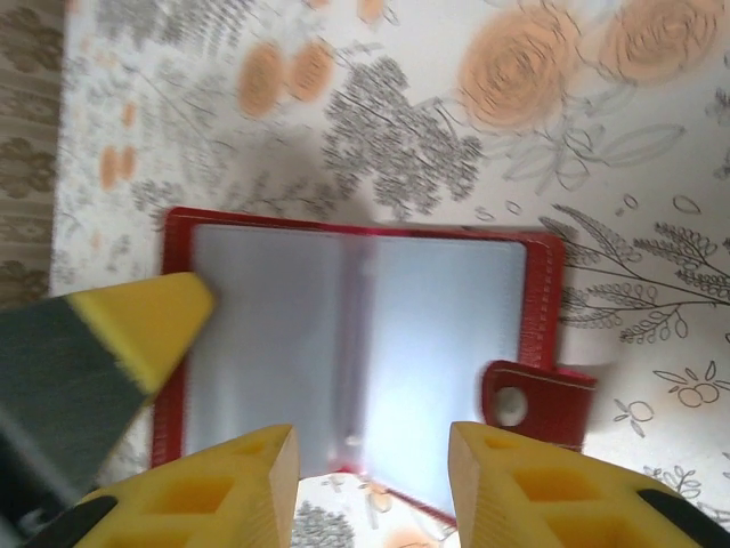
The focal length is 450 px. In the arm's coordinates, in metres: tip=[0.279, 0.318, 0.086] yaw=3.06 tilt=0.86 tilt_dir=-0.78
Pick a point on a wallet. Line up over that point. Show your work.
Wallet: pixel (365, 320)
Spot straight below the gripper: (475, 406)
Error right in the image ≈ -0.058 m
Error up in the image ≈ 0.022 m
Image right, in the arm's axes = (cos(yaw), sin(yaw)) = (cos(3.06), sin(3.06)) = (-0.997, 0.082)
Image up, in the arm's axes = (-sin(yaw), cos(yaw)) = (-0.082, -0.997)
Move = error right · image right + error up · image up = -0.058 · (-0.997, 0.082) + 0.022 · (-0.082, -0.997) = (0.056, -0.027) m
New position = tip + move = (0.279, 0.318) + (0.056, -0.027) = (0.335, 0.291) m
Distance to move = √(0.056² + (-0.027)²) = 0.062 m
Lined up before the move (within 0.02 m)? 0.062 ≥ 0.02, so no
